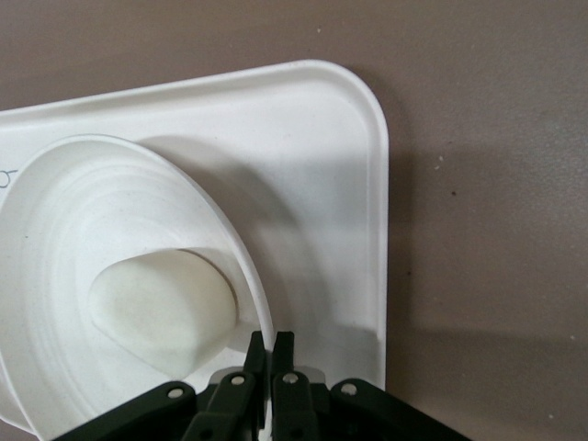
Q: Could you tell me the width of the bun? (Unit: mm)
A: 61 mm
